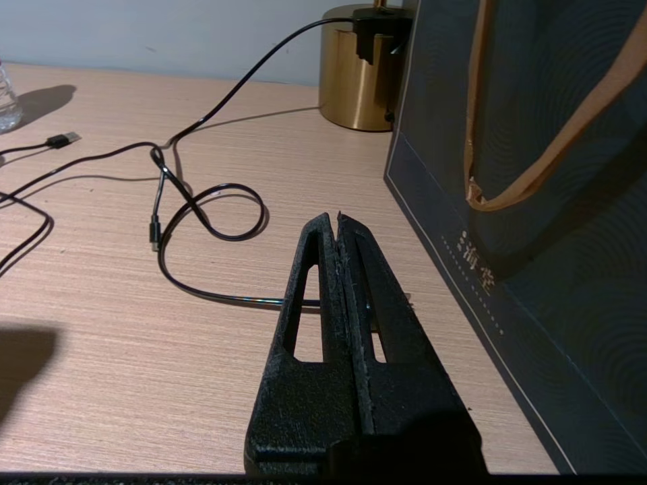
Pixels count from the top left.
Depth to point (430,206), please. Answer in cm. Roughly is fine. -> Estimated at 34 centimetres.
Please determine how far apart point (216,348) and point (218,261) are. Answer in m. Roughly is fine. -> About 0.08 metres apart.
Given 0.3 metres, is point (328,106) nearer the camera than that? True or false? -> false
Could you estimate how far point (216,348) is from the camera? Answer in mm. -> 277 millimetres or so.
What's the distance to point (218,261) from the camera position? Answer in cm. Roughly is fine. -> Around 34 centimetres.
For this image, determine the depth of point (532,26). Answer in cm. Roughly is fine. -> It's roughly 21 centimetres from the lens.
